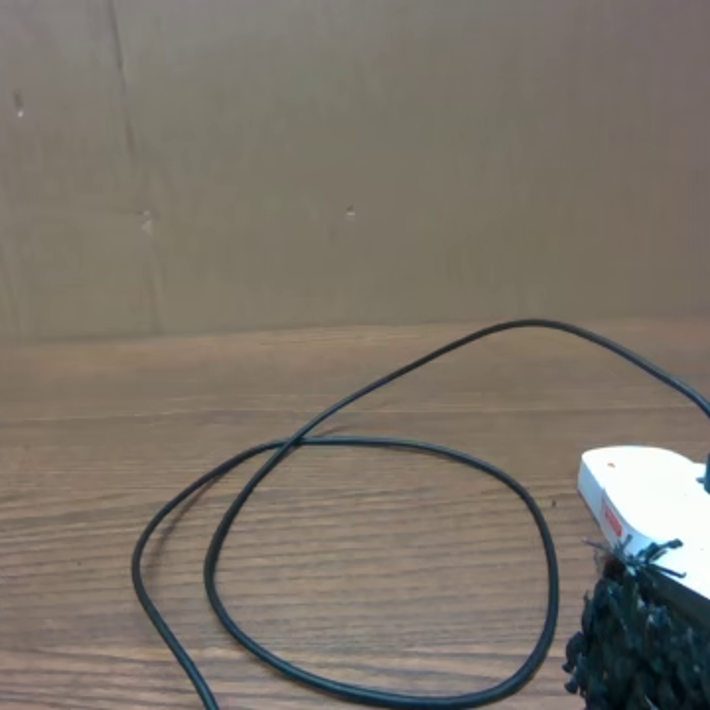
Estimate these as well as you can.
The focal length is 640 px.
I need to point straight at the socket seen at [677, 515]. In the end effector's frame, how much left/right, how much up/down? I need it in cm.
right: 17.5 cm and down: 11.5 cm
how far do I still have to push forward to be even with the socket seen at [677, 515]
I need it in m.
0.159 m
